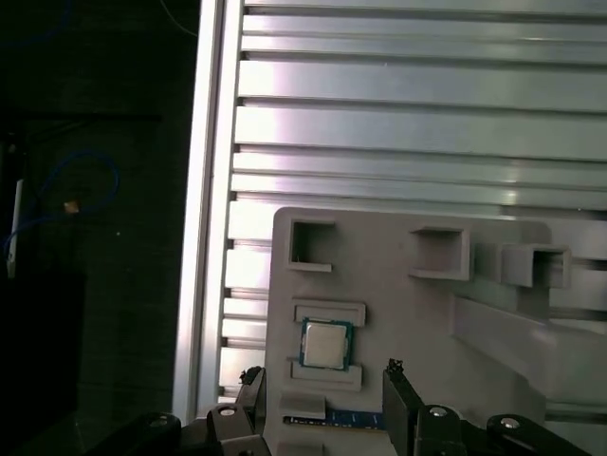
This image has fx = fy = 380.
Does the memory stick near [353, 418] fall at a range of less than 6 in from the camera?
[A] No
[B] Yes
A
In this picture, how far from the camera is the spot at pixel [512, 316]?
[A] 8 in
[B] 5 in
A
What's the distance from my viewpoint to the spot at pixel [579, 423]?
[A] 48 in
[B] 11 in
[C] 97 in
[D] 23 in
B
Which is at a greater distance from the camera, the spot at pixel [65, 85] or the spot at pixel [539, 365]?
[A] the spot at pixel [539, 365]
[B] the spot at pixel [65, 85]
B
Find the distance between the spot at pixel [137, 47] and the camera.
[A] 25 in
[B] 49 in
B
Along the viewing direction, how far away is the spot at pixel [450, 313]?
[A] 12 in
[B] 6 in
A
